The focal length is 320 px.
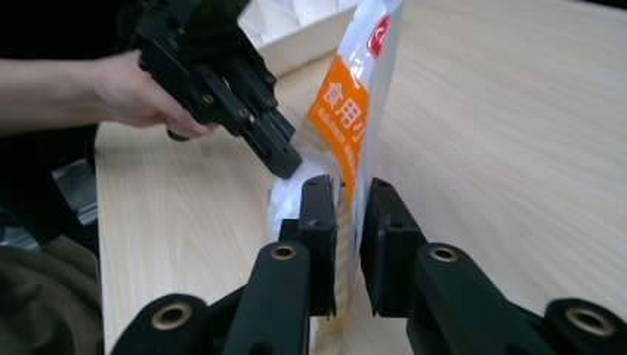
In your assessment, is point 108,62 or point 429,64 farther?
point 429,64

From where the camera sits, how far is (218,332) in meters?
0.059

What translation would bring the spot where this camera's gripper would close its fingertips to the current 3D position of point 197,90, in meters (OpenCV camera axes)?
(-0.080, -0.060, 0.086)

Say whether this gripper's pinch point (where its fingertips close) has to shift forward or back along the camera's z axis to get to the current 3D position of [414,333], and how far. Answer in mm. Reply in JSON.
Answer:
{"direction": "back", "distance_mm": 40}

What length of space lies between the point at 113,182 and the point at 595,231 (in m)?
0.406

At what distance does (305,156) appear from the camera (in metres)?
0.199

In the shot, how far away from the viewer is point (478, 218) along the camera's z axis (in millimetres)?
224

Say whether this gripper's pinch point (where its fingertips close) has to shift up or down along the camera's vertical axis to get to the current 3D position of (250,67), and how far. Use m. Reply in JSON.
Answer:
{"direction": "up", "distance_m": 0.087}

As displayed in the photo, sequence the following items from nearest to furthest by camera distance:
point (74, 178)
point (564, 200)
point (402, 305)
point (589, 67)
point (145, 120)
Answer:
1. point (402, 305)
2. point (564, 200)
3. point (145, 120)
4. point (589, 67)
5. point (74, 178)

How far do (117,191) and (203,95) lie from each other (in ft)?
0.610

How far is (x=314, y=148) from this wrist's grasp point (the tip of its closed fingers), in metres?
0.086

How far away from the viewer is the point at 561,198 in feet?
0.725

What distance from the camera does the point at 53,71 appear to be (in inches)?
10.73

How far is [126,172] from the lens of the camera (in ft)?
1.104

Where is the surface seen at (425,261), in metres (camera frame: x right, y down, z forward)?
(0.023, 0.017, 0.067)

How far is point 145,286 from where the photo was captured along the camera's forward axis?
239 millimetres

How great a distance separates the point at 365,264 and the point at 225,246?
0.185 metres

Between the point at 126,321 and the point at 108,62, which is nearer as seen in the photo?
the point at 126,321

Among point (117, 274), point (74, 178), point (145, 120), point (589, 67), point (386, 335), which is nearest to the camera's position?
point (386, 335)

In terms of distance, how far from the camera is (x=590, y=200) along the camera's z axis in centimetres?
21.6

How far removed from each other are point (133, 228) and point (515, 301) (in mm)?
292

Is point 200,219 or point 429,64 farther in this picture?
point 429,64

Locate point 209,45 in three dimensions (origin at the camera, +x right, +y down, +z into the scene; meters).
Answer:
(-0.071, -0.090, 0.219)

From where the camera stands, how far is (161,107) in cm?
24.3

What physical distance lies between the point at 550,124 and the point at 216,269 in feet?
0.965

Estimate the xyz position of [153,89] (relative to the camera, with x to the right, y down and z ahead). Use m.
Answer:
(-0.120, -0.066, 0.240)

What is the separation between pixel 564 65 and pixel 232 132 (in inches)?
12.90
